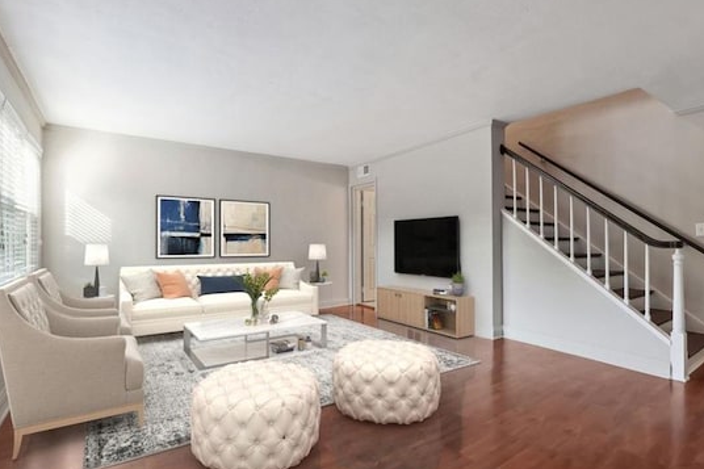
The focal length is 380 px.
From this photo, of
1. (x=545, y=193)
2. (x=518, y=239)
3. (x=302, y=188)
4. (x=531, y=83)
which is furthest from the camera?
(x=302, y=188)

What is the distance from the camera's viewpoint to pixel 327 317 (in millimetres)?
5860

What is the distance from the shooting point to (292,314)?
14.4 feet

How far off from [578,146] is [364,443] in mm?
4611

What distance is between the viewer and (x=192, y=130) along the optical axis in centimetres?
498

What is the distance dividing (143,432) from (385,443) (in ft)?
4.81

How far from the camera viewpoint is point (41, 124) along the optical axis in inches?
184

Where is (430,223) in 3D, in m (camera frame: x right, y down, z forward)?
(1.09, -0.14, 5.22)

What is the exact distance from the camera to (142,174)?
537cm

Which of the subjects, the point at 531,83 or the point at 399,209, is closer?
the point at 531,83

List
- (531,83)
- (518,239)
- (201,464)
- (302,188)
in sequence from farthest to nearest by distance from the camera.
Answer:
(302,188) → (518,239) → (531,83) → (201,464)

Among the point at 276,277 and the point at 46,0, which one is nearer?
the point at 46,0

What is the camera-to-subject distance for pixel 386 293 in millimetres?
5622

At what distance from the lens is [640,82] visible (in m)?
3.24

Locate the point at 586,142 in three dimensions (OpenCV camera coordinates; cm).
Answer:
(303, -118, 480)

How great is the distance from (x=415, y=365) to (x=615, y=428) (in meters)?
1.28

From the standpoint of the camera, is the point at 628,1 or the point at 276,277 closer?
the point at 628,1

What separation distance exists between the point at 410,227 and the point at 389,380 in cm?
340

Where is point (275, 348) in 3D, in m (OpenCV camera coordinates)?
(-0.78, 1.18, 3.98)

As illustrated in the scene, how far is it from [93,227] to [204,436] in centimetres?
412

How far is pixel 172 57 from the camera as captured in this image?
9.89 ft

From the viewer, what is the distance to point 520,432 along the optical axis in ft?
7.37

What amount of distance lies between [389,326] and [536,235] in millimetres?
2243
